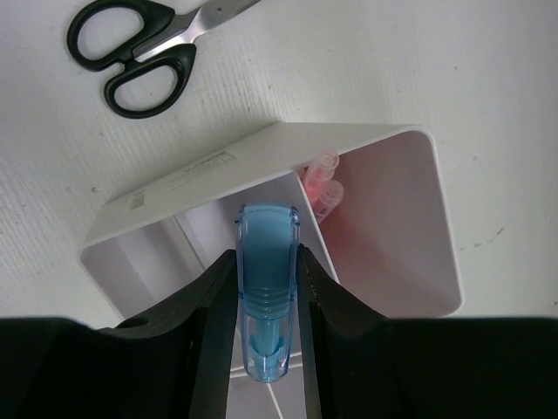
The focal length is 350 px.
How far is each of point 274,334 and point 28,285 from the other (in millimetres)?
169

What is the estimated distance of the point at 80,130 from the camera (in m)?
0.200

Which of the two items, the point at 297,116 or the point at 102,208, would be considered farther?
the point at 297,116

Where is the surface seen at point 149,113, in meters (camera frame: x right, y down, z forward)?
(-0.079, -0.059, 0.207)

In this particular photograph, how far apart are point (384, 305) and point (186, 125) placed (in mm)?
161

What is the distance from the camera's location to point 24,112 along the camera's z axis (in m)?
0.189

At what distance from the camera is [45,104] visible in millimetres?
191

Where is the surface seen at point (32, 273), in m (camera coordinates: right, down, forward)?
(-0.154, 0.038, 0.212)

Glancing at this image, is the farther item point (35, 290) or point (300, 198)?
point (35, 290)

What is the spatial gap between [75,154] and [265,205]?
13.8 cm

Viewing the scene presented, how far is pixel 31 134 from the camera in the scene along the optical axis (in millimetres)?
193

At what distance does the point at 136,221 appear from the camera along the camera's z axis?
5.77 inches

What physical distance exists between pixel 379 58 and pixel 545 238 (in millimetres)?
309

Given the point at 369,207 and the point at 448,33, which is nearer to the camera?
the point at 369,207

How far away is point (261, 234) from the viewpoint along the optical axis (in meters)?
0.135

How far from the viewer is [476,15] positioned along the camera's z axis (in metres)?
0.280

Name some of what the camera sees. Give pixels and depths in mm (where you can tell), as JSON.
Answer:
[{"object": "counter", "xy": [418, 70], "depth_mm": 274}, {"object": "short blue marker", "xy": [268, 301], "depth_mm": 140}, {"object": "white box", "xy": [187, 175]}]

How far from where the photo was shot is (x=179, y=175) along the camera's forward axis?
204 mm
